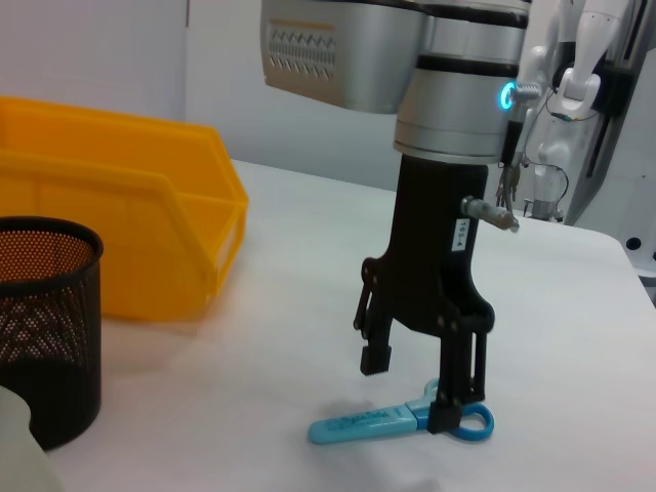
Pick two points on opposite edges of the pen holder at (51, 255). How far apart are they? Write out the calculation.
Real size ≈ 12.6 cm
Opposite edges: (51, 219), (51, 448)
Size in pixels = 448 - 219 = 229 px
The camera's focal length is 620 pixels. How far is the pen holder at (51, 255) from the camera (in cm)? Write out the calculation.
Depth = focal length · real size / size in pixels = 620 · 12.6 / 229 = 34.1 cm
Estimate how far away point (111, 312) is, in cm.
45.7
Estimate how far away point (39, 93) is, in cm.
57.9
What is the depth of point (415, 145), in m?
0.296
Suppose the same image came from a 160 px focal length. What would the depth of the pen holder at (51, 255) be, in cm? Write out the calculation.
Depth = focal length · real size / size in pixels = 160 · 12.6 / 229 = 8.8 cm
